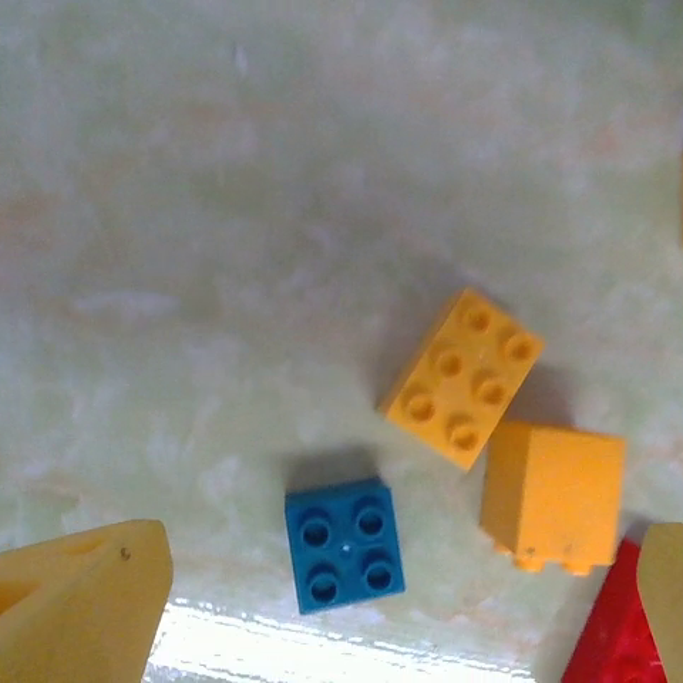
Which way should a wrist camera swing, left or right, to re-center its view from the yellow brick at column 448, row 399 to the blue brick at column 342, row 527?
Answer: Left.
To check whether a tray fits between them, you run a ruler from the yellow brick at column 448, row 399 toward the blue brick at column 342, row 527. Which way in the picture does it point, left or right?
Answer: Left.
